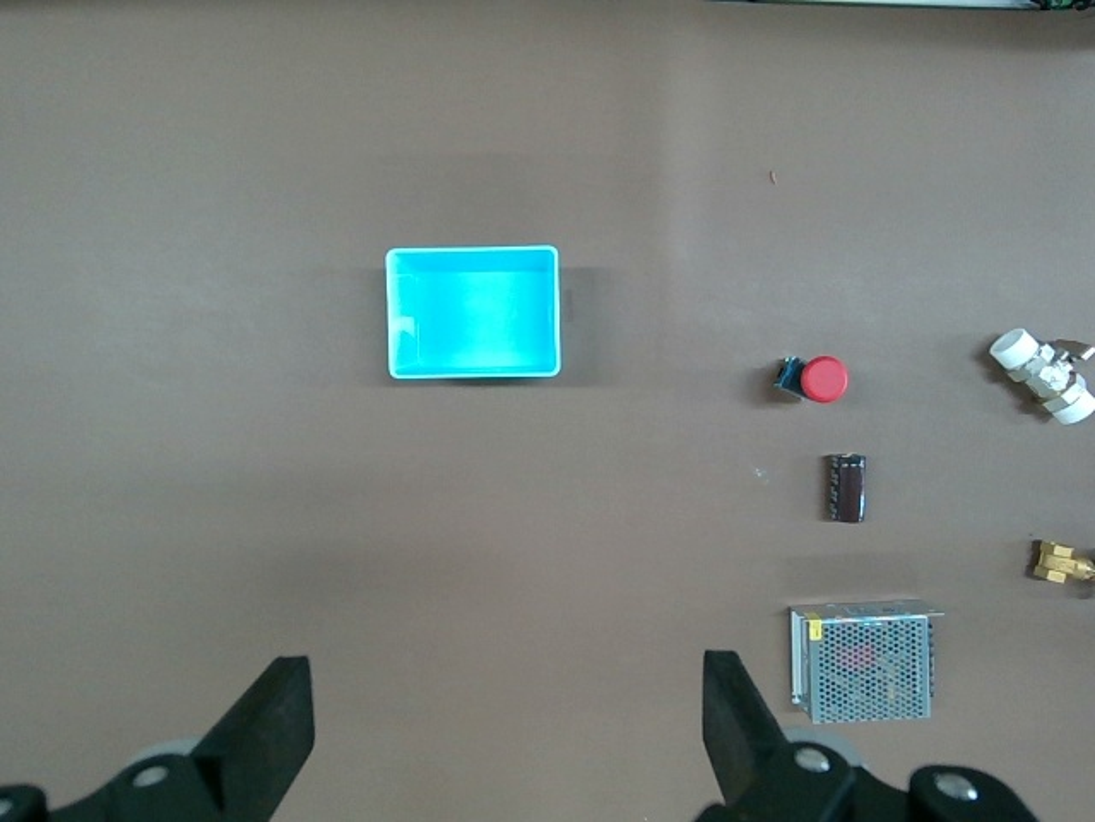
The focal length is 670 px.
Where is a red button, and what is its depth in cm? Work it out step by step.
Position in the image: (823, 375)
Endpoints: (801, 379), (847, 379)
Span in pixels = 847 - 801 = 46 px
Physical span ≈ 3.9 cm
Distance from the camera = focal length × physical span / span in pixels = 670 × 3.9 / 46 = 56.8 cm
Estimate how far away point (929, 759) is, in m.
0.65
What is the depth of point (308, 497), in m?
0.64
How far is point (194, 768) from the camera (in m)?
0.11
